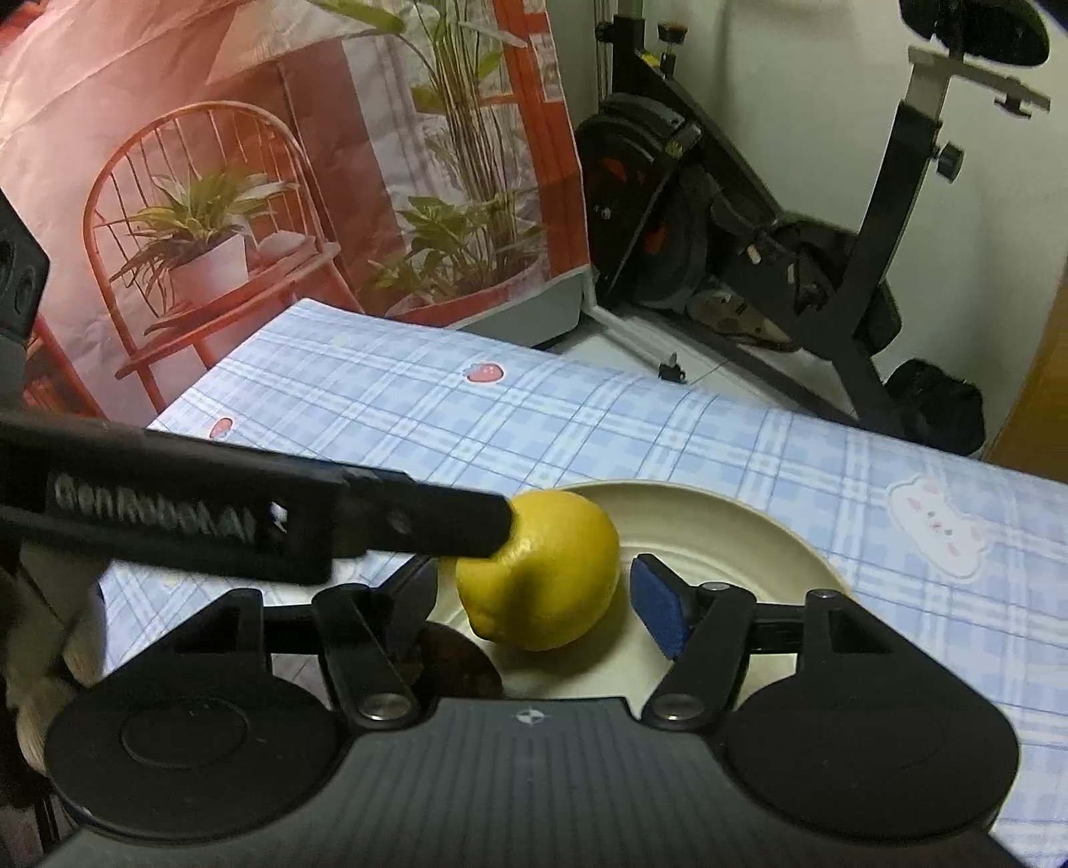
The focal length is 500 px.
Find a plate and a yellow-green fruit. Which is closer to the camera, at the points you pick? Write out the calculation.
Plate: at (709, 537), depth ≈ 18.2 cm
Yellow-green fruit: at (547, 585), depth ≈ 14.9 cm
Depths: 14.9 < 18.2
Closer to the camera: yellow-green fruit
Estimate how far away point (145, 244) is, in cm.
56.2
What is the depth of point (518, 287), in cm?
97.5
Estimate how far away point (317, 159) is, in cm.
65.6
